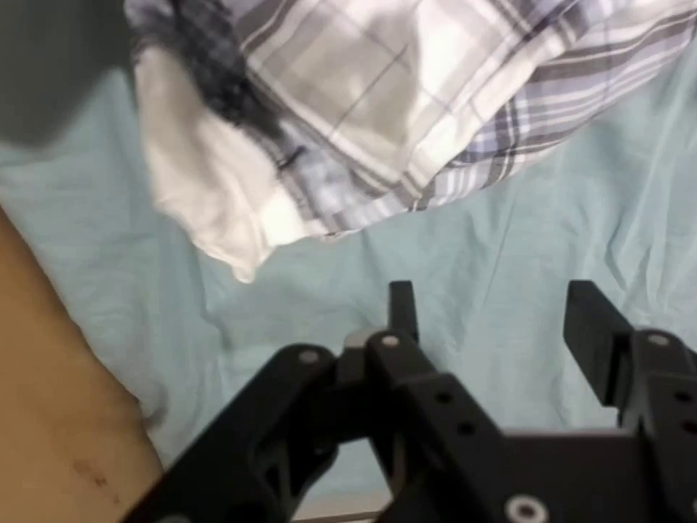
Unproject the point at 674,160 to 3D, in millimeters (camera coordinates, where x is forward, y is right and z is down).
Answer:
(372, 239, -74)

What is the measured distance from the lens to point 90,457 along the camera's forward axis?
45.1 centimetres

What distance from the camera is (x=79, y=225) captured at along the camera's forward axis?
1.068 ft

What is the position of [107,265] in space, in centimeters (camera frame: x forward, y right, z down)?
(36.3, -15.6, 0.3)

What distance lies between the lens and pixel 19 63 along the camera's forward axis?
9.83 inches

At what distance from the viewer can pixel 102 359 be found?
0.458m

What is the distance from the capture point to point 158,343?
0.443 meters

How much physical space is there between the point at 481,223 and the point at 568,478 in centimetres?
32.5

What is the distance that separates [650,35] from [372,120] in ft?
0.473

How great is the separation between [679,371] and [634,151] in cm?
30.2

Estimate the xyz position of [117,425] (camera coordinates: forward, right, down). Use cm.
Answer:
(51.6, -21.3, 15.2)

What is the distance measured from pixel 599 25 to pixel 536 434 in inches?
8.77

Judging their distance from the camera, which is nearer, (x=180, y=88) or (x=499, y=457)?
(x=499, y=457)

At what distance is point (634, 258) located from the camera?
1.488ft

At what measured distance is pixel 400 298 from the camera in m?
0.151

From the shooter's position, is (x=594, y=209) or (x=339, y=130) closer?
(x=339, y=130)

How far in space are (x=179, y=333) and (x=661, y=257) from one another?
0.422 m

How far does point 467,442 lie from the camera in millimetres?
83

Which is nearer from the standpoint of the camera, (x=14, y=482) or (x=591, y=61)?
(x=591, y=61)

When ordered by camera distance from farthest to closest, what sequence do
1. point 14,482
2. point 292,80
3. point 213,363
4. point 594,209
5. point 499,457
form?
point 213,363 → point 594,209 → point 14,482 → point 292,80 → point 499,457

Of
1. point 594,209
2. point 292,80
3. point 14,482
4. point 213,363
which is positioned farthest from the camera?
point 213,363

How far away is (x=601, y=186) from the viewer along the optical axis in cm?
38.3

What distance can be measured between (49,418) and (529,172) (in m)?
0.371
